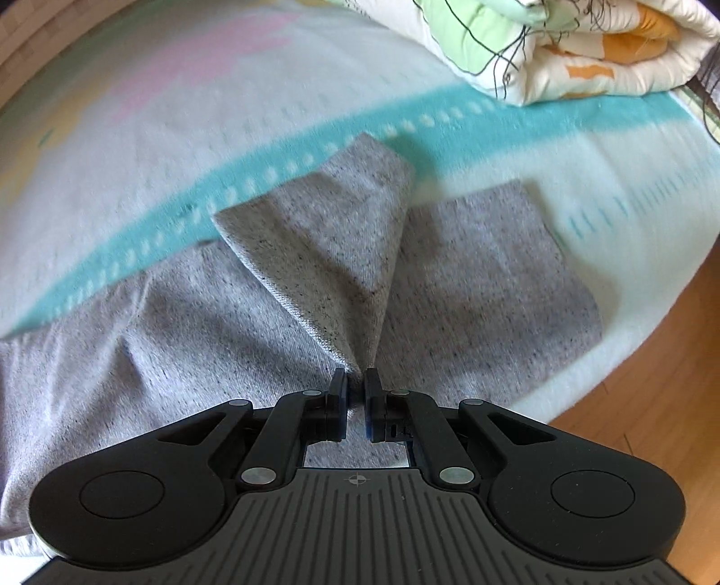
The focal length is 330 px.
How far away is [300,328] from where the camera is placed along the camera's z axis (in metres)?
0.158

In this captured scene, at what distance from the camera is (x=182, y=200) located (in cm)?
23.0

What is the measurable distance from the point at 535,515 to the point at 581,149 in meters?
0.314

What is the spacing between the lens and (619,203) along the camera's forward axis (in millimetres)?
213

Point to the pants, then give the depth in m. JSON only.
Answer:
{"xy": [486, 279], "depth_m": 0.192}

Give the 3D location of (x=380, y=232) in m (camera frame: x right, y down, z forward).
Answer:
(0.013, -0.040, 0.173)

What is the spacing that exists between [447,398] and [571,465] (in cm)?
11.8

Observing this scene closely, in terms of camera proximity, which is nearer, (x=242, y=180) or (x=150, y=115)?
(x=242, y=180)

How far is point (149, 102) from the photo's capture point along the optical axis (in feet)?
0.984

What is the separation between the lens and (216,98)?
0.280 meters

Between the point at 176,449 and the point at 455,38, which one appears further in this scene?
the point at 455,38

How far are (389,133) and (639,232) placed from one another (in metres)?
0.225

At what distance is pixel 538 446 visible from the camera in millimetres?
63

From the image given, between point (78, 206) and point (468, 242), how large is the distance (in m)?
0.355

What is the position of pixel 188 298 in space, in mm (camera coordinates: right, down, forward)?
(-91, -7, 171)

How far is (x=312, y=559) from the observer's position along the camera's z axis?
4.0cm

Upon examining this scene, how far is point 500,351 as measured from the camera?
177 millimetres

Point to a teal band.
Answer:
(279, 149)

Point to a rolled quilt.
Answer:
(563, 45)
